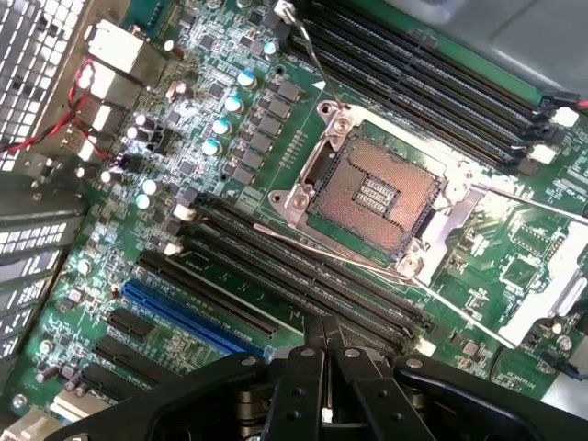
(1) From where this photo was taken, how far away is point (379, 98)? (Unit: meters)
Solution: 0.191 meters
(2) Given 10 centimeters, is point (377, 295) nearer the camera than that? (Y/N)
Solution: N
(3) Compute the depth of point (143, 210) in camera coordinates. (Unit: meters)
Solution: 0.212 meters
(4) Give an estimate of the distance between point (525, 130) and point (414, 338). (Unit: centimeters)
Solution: 12.4 centimeters
